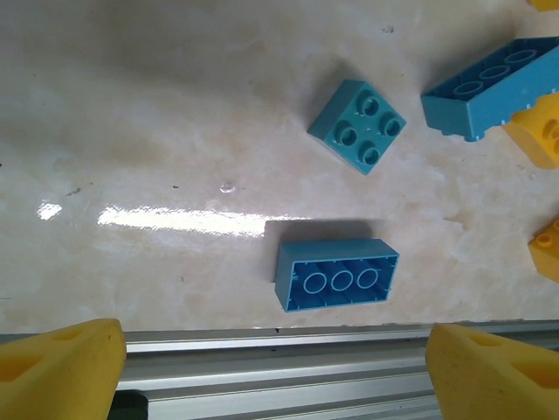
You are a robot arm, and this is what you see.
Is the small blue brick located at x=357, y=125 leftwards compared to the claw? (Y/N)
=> N
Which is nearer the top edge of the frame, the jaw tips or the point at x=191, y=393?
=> the jaw tips
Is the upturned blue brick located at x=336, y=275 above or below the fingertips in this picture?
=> above
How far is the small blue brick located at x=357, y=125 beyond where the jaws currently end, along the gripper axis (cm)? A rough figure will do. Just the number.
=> 9
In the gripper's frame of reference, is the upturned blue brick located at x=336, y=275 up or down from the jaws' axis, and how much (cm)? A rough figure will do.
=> 4 down
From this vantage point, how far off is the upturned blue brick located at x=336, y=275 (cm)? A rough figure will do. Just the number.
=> 18
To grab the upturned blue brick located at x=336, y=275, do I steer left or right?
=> right
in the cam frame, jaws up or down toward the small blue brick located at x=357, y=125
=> up
